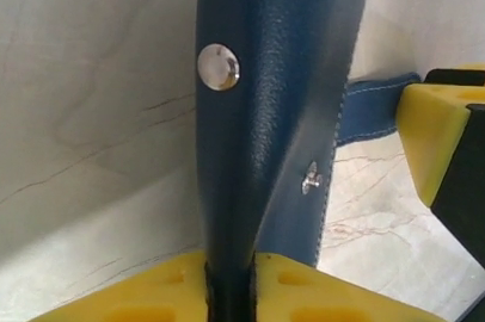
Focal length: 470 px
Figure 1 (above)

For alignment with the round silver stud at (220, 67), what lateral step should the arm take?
It comes to 0.2 centimeters to the left.
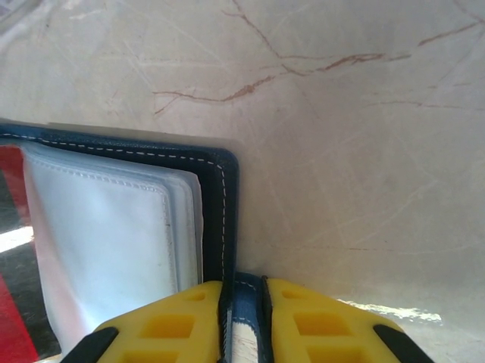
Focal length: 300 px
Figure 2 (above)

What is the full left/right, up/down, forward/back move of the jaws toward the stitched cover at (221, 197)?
The fingertips need to go 0.6 centimeters to the left, 3.4 centimeters up and 0.3 centimeters forward.
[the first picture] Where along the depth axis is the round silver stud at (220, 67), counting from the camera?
Depth: 6.9 centimeters.
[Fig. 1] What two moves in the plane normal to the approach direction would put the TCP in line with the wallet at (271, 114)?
Slide 0.6 centimeters to the right and 4.0 centimeters up.
